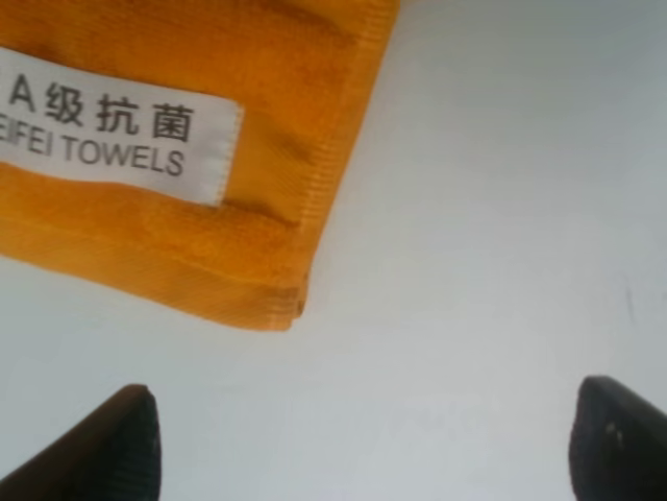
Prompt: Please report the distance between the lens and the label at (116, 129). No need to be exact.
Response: The label at (116, 129) sits about 6 inches away.

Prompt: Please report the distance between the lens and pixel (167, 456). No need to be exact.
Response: Pixel (167, 456) sits about 8 inches away.

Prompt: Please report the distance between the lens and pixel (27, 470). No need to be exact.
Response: Pixel (27, 470) sits about 4 inches away.

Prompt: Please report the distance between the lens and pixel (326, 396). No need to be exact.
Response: Pixel (326, 396) sits about 8 inches away.

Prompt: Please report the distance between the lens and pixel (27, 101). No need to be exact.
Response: Pixel (27, 101) sits about 6 inches away.

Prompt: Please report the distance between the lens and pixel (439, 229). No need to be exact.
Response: Pixel (439, 229) sits about 7 inches away.

